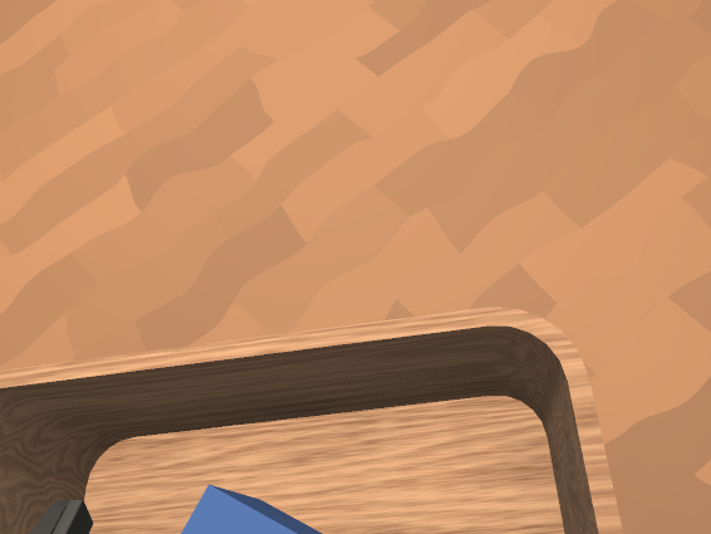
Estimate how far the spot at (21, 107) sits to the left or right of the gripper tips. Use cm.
19.4 centimeters left
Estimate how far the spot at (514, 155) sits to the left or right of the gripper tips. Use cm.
5.0 centimeters right
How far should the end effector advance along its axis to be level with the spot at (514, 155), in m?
0.186 meters
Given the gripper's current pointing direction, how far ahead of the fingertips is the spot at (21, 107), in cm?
25.9 centimeters
